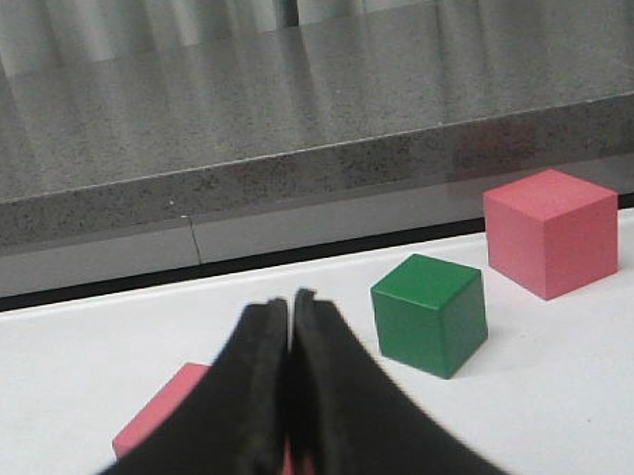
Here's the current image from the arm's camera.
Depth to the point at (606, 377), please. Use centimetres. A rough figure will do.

39 centimetres

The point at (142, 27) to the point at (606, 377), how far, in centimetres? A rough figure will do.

88 centimetres

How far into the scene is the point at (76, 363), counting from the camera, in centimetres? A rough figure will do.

49 centimetres

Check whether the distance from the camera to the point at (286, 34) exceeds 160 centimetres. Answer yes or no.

No

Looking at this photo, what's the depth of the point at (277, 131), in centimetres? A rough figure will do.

57 centimetres

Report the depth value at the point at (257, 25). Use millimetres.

1027 millimetres

